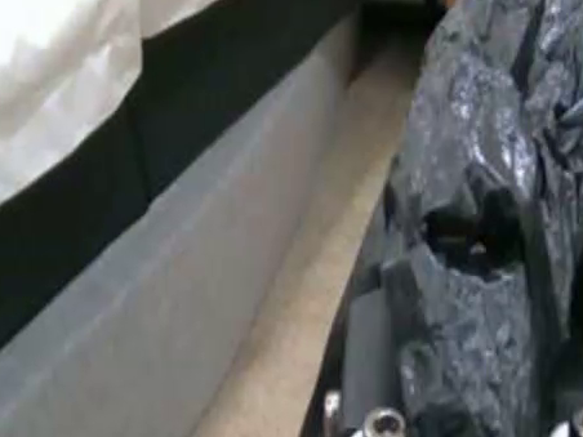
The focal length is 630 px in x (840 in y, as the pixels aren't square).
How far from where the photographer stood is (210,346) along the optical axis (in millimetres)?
688

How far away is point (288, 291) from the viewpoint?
0.83 metres

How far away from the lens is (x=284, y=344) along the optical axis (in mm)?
762

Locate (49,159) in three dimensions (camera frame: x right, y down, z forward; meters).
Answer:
(-0.158, -0.029, 0.453)

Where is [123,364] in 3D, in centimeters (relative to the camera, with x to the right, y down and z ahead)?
(-14.2, 9.5, 56.7)

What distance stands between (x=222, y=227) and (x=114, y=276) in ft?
0.50

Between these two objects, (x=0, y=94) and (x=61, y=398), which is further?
(x=61, y=398)

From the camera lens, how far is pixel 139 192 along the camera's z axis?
1.957 feet

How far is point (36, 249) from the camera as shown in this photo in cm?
49.8

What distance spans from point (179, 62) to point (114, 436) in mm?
260

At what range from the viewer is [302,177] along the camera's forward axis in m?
0.88

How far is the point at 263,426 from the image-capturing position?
2.198ft

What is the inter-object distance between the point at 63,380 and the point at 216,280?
0.672 feet

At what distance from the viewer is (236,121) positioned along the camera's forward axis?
72.9 cm

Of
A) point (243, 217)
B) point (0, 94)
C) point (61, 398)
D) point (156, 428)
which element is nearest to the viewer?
point (0, 94)

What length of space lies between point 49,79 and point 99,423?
226 mm

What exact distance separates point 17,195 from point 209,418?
294 mm

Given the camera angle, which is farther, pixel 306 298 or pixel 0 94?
pixel 306 298

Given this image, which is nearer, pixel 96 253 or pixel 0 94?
pixel 0 94

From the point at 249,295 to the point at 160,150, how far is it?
0.19 metres

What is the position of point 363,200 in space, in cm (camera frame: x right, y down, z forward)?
(11.2, -2.0, 96.1)

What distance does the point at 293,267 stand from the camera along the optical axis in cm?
86.6

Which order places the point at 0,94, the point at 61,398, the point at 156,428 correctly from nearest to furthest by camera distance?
the point at 0,94 → the point at 61,398 → the point at 156,428
